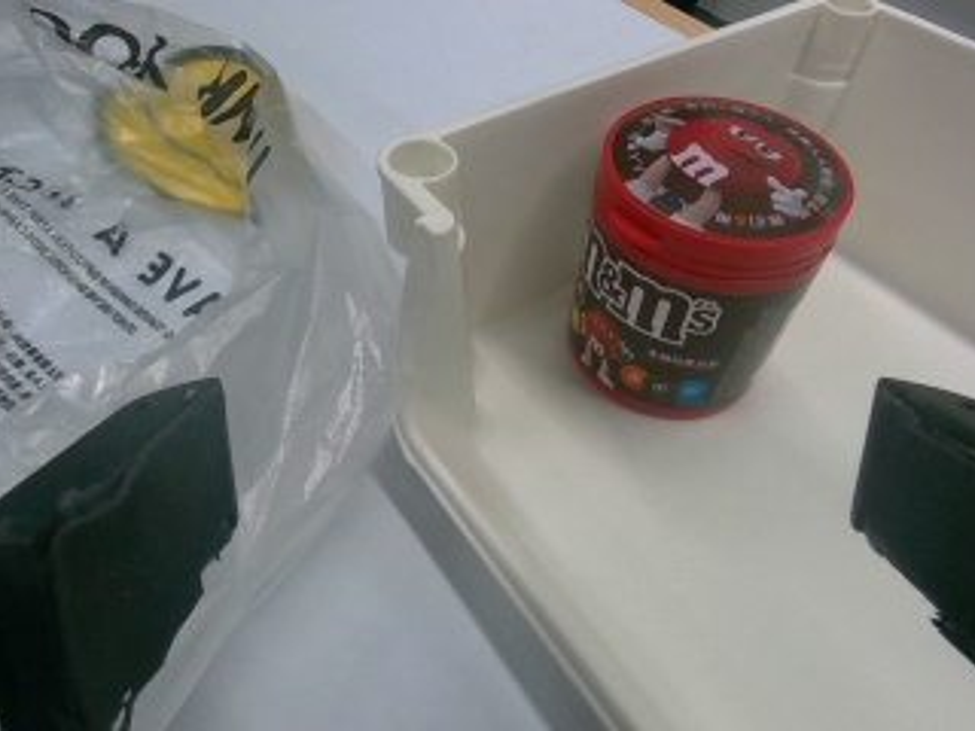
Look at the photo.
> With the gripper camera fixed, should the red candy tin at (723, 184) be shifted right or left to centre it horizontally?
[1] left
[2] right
[1]
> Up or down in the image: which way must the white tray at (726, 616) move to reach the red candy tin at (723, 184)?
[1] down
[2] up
[2]
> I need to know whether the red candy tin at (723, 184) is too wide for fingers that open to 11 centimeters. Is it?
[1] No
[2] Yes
[1]
